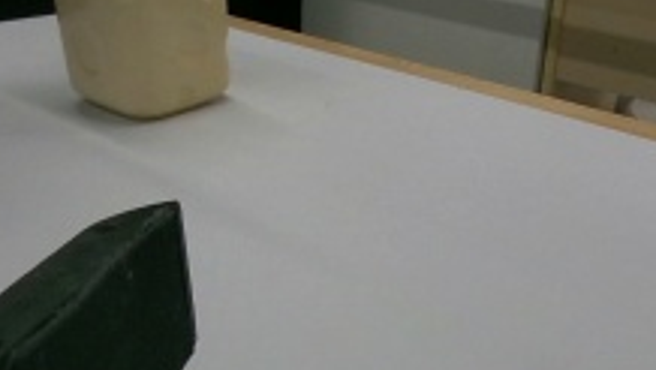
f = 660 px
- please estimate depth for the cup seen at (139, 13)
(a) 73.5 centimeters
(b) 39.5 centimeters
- b
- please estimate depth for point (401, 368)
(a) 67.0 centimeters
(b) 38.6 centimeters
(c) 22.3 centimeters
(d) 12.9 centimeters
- c
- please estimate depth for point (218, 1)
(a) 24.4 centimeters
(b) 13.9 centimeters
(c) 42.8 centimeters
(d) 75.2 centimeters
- c
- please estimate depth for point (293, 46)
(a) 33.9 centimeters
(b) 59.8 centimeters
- b
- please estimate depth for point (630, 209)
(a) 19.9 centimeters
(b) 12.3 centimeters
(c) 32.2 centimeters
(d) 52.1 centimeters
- c
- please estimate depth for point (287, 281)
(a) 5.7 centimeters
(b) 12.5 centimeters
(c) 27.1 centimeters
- c
